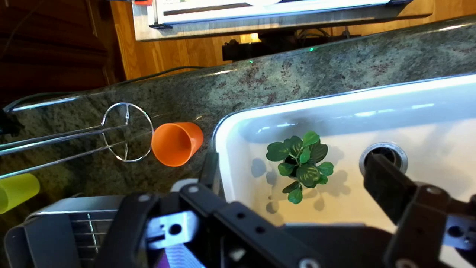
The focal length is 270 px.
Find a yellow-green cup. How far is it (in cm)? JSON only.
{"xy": [20, 185], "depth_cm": 63.1}
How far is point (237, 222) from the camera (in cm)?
8.8
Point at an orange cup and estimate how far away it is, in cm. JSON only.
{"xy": [177, 137], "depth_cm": 52.3}
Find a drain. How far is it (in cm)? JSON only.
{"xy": [387, 149], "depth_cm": 68.7}
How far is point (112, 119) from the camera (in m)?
0.587
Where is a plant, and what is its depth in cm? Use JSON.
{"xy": [301, 153], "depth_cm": 57.9}
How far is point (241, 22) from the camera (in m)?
0.568
